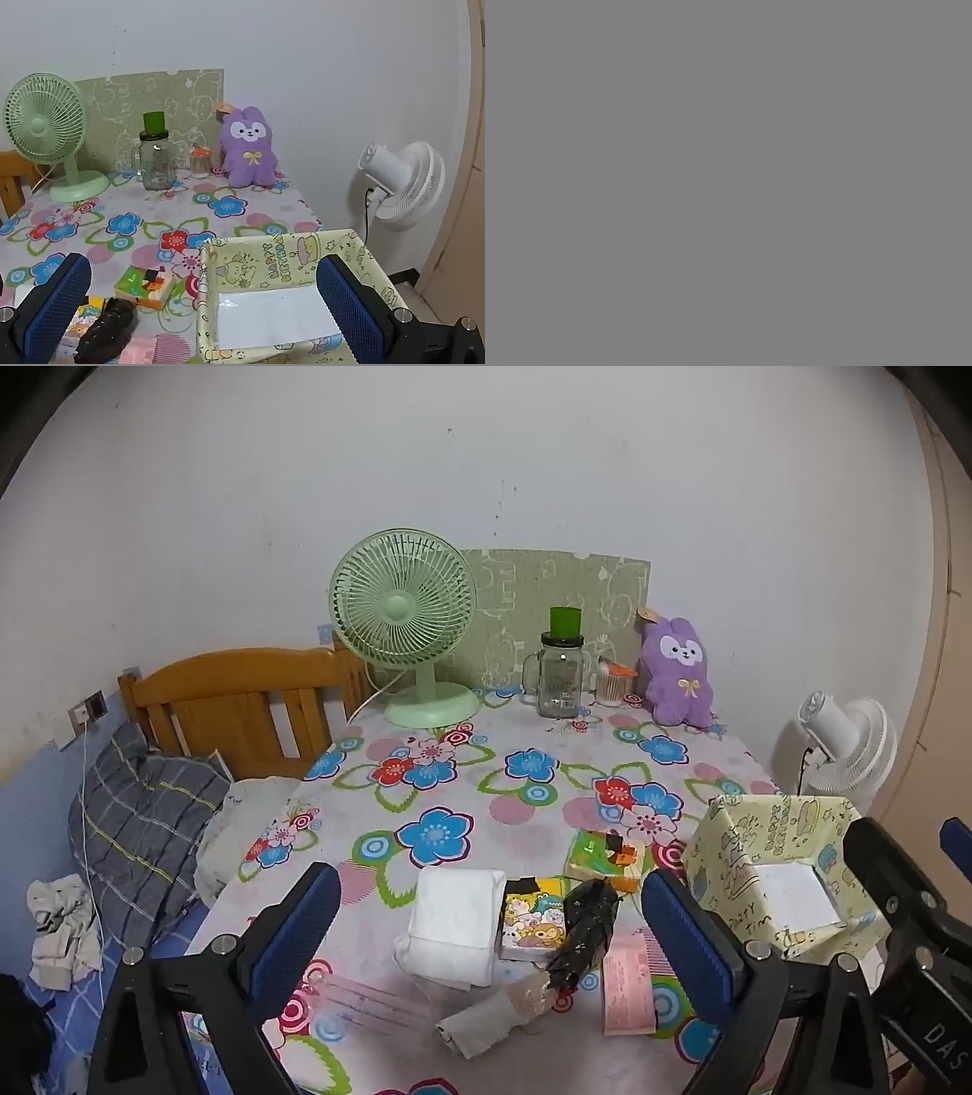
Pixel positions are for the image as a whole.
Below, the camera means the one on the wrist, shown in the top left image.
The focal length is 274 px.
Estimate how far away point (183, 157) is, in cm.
80.6
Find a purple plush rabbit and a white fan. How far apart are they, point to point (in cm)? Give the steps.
Purple plush rabbit: at (249, 150), depth ~ 66.7 cm
White fan: at (404, 185), depth ~ 63.7 cm
Difference across the image ~ 48.1 cm
Depth difference = 66.7 - 63.7 = 3.0 cm
Total distance = sqrt(difference across the image**2 + depth difference**2) = sqrt(48.1**2 + 3.0**2) = 48.2 cm
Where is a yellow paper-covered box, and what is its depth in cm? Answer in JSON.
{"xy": [275, 259], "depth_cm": 32.1}
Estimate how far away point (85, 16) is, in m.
0.624
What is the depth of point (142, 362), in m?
0.249
